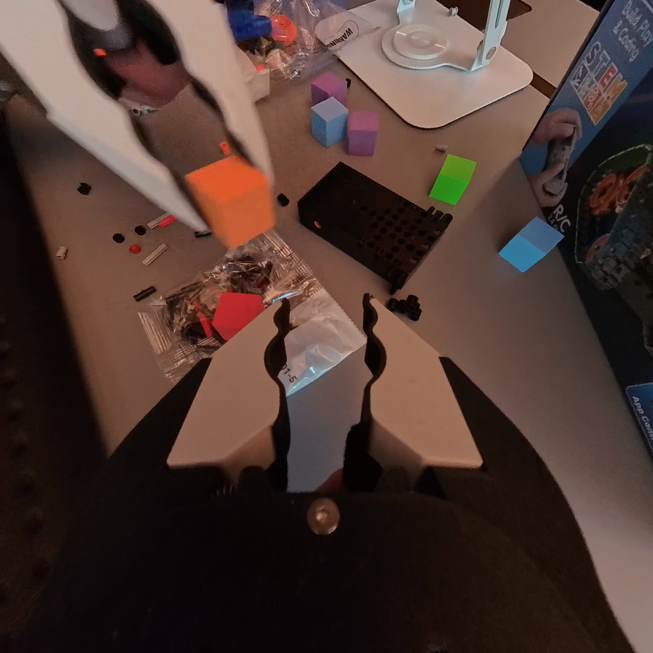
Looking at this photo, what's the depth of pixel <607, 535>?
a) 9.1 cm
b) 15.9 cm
b
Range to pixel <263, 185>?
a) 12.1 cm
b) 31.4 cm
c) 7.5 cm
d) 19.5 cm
a
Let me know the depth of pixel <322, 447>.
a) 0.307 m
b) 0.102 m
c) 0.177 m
c
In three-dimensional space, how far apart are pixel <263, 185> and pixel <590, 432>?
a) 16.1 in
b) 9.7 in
b
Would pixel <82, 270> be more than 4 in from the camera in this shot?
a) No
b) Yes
b
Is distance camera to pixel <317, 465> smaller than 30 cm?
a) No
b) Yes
b
